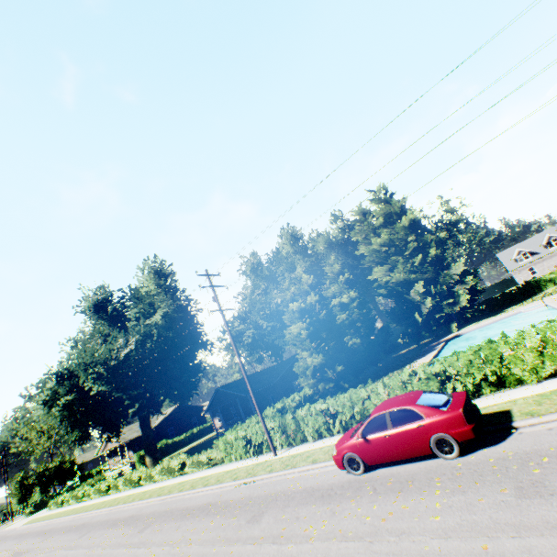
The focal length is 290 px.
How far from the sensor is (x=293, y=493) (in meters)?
10.4

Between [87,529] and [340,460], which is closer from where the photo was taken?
[340,460]

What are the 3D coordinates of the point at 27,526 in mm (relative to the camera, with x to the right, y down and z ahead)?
(-30231, 29939, 34386)

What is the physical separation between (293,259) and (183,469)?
33.2 meters

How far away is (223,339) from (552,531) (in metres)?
53.6

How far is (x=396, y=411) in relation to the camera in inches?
357

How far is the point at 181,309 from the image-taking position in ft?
136

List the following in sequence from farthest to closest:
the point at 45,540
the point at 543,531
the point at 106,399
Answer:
the point at 106,399 → the point at 45,540 → the point at 543,531

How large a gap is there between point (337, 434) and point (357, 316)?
26.8 metres

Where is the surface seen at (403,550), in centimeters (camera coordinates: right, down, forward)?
(238, 520, 554)

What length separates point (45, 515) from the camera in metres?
36.6

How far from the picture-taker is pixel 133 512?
1799cm

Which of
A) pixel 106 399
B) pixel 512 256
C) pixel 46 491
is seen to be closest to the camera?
pixel 106 399

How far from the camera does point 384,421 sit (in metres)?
9.23

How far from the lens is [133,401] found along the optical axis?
3120 centimetres

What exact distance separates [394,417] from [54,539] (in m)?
26.7

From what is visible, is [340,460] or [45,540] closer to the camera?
[340,460]

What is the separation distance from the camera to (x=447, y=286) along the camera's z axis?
136 feet

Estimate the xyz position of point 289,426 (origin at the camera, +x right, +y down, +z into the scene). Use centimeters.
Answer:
(61, 842, 1652)

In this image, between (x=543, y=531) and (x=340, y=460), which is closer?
(x=543, y=531)

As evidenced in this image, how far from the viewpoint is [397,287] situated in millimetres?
43183

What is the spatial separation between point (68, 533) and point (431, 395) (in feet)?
87.5

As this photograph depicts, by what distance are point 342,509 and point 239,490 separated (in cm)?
740
